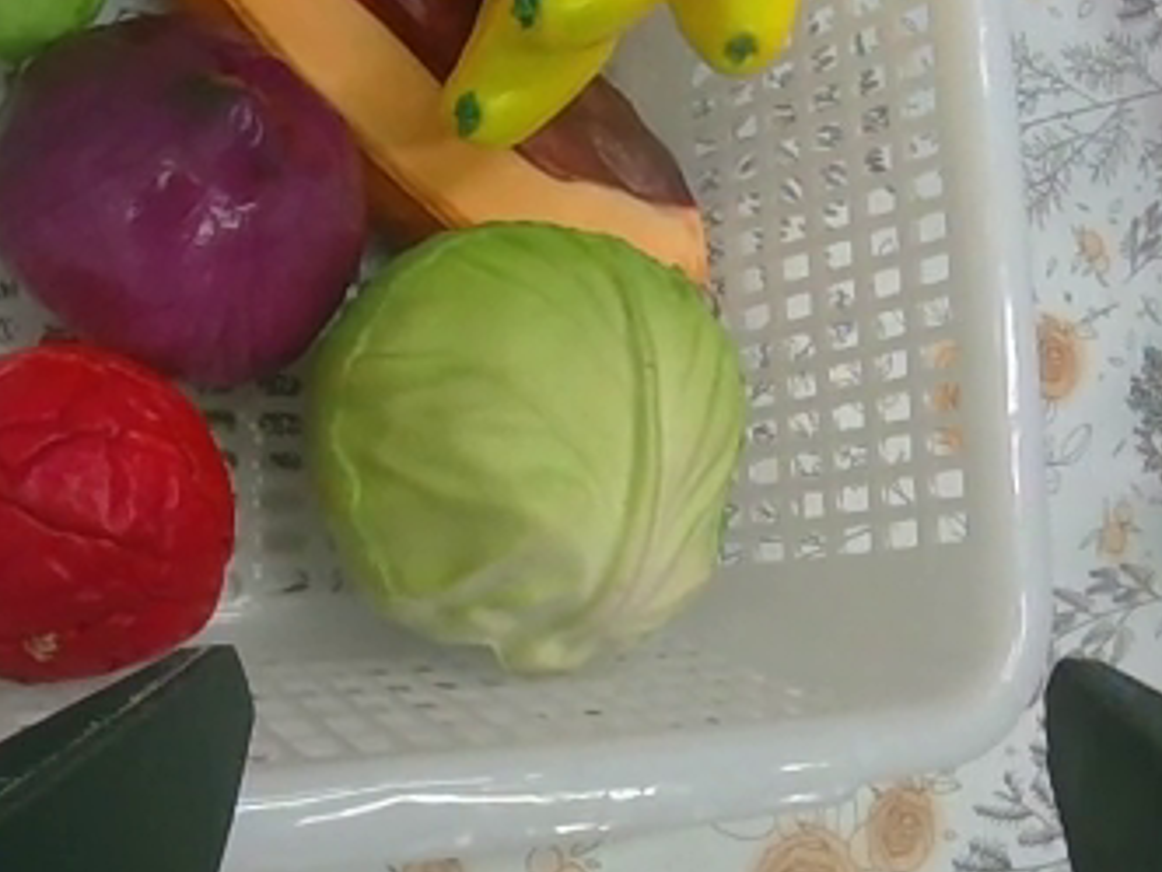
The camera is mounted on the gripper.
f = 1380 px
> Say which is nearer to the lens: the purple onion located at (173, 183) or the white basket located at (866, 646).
purple onion
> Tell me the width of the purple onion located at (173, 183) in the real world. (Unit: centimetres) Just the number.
7.3
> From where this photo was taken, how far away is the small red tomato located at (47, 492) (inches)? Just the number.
9.3
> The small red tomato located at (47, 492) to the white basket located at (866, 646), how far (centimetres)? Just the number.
18.1
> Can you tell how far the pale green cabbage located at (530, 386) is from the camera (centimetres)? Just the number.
26.9
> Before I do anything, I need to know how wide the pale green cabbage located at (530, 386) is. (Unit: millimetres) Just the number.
90
